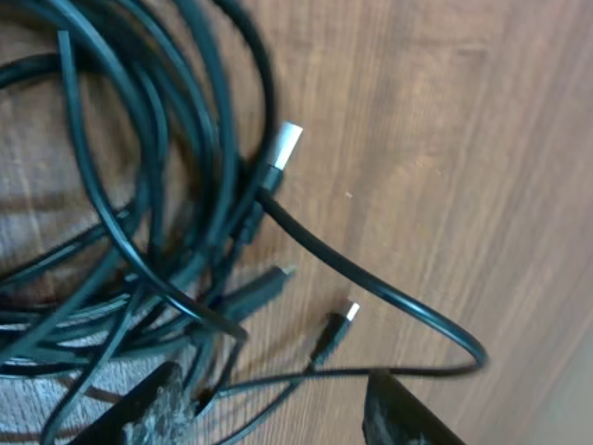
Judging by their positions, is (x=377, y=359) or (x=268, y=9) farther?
(x=377, y=359)

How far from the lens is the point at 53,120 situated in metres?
0.10

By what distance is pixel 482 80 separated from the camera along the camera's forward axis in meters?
0.17

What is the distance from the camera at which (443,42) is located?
0.497 ft

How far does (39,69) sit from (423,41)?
112mm

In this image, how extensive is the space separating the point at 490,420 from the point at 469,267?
10.14 inches

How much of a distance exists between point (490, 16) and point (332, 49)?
0.07m

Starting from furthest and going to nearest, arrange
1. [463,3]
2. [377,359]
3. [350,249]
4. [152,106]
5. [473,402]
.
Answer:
[473,402] > [377,359] > [350,249] > [463,3] > [152,106]

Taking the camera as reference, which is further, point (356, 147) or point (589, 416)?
point (589, 416)

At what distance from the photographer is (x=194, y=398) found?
167mm

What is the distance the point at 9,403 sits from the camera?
0.408 feet

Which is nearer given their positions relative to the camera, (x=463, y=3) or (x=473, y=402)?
(x=463, y=3)

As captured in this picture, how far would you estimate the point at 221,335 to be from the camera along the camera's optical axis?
0.526ft

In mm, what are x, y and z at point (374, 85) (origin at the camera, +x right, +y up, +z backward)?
(24, 43, -144)

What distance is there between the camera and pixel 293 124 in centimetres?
13.3

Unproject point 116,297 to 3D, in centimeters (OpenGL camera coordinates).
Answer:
(-4.9, -2.1, -12.1)

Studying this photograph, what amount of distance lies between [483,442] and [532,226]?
293mm

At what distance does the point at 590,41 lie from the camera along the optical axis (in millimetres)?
201

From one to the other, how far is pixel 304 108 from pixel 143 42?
0.168 ft

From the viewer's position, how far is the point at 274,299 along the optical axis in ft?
0.55

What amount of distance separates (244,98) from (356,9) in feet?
0.13

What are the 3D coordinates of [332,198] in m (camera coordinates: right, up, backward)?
(0.012, 0.008, -0.158)

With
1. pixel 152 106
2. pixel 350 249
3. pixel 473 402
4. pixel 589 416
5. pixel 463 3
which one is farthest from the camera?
pixel 589 416
